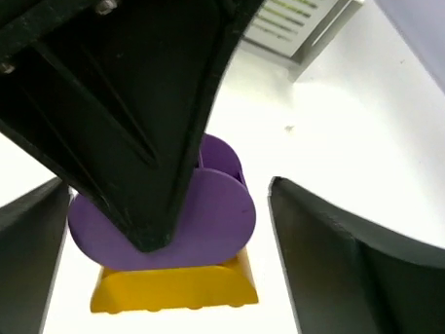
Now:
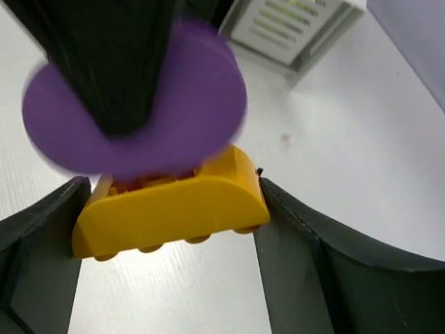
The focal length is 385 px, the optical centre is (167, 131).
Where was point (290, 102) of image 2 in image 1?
[293, 93]
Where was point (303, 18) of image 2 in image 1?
[303, 11]
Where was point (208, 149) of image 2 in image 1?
moved
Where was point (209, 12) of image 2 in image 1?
hidden
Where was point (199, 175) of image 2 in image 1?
moved
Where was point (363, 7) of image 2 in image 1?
out of view
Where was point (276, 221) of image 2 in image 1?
on the gripper
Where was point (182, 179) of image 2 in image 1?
moved
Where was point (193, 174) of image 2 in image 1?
moved
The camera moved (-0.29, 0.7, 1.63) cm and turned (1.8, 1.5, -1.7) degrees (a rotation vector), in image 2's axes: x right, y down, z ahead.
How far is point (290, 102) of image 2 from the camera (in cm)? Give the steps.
Same point in image 1: (293, 93)
Lens distortion: small
Corrected for the turn = (293, 93) rotated by (-1.8, -1.5, 1.7) degrees = (283, 109)
Parallax in x = 283 − 290 = -7 px, too small to triangulate
Estimated depth ≈ 43.5 cm
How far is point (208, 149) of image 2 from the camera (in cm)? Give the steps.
Same point in image 1: it moved, so can't triangulate
Estimated depth ≈ 11.0 cm
